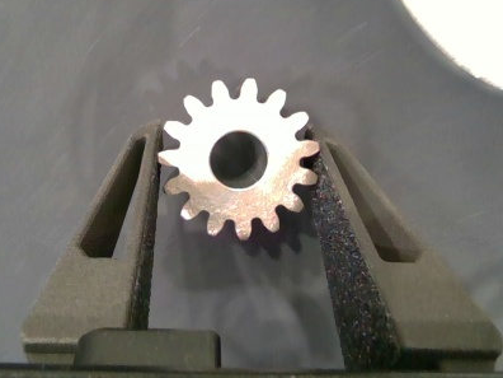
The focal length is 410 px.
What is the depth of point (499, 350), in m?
0.063
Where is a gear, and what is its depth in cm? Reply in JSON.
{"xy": [225, 186], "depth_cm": 11.3}
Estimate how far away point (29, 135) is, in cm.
14.8
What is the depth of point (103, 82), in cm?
14.7
